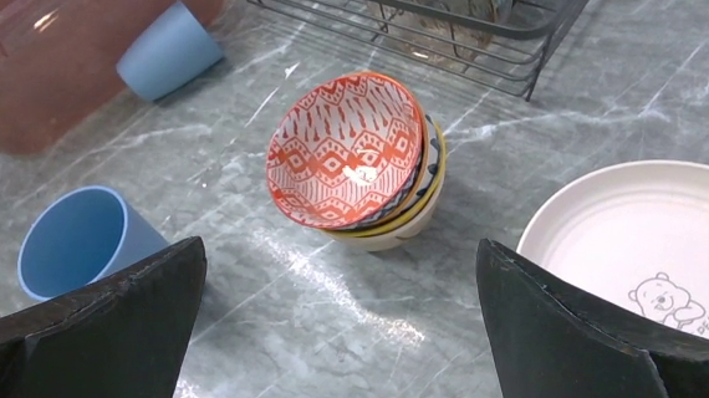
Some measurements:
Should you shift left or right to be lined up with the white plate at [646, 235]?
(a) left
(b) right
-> b
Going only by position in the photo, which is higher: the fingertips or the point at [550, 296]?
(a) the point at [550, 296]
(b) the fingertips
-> b
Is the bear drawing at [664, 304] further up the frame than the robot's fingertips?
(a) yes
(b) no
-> b
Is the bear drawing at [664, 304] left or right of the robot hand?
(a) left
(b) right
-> b
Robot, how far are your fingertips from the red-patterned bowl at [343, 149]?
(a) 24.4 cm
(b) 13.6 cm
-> a
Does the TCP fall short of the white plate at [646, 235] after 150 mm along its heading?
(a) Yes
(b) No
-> b
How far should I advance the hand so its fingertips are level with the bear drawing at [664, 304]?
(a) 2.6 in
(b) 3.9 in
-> a
